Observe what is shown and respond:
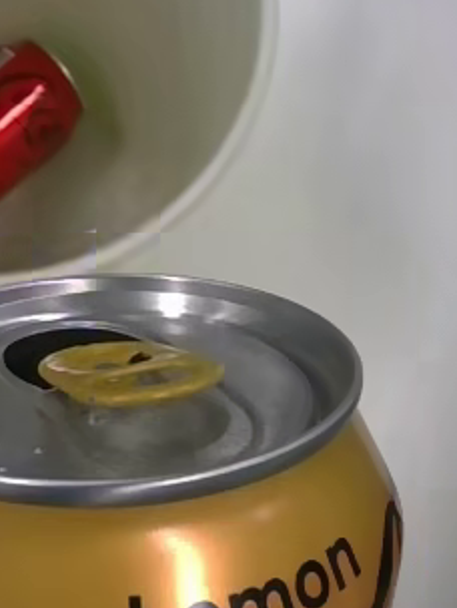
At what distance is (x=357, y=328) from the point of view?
1.750ft

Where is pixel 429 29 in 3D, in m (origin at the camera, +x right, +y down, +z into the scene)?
(0.138, -0.190, 0.587)

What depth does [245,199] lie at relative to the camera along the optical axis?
1.748ft

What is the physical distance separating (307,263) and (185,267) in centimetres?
8.2

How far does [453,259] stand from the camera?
558mm

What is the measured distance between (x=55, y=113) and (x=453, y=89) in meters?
0.293

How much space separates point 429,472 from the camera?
20.67 inches

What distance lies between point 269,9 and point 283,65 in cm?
27.2

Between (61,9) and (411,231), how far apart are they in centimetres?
27.1

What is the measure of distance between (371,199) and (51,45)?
9.22 inches

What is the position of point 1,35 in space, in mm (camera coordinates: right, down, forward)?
(-131, -155, 453)

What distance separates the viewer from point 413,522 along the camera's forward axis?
51.6cm

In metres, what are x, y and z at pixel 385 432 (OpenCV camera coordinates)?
(0.101, 0.084, 0.524)

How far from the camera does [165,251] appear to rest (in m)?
0.513

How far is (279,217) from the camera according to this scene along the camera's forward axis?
1.758ft

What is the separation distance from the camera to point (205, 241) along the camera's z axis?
0.521 metres

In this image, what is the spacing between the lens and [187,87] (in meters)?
0.378
